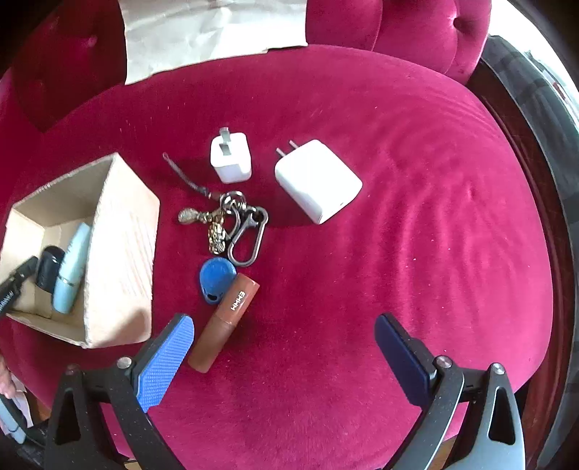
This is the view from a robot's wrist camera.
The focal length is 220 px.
> At what distance from the camera does the box @ x=119, y=250 appear, in mm? Reply in plain English.
The distance from the camera to the box @ x=119, y=250 is 107 mm.
> How far off is the large white charger @ x=318, y=181 from the brown tube @ x=226, y=325, in mm? Reply in plain English.
The brown tube @ x=226, y=325 and the large white charger @ x=318, y=181 sit about 111 mm from each other.
> Along the viewing direction, how far away is the large white charger @ x=318, y=181, in mm? Reply in plain English.
The large white charger @ x=318, y=181 has a depth from the camera of 142 mm.
> Quick one: depth of the red velvet armchair seat @ x=398, y=217, in mm? Reply in plain English.
By my estimate, the red velvet armchair seat @ x=398, y=217 is 165 mm from the camera.
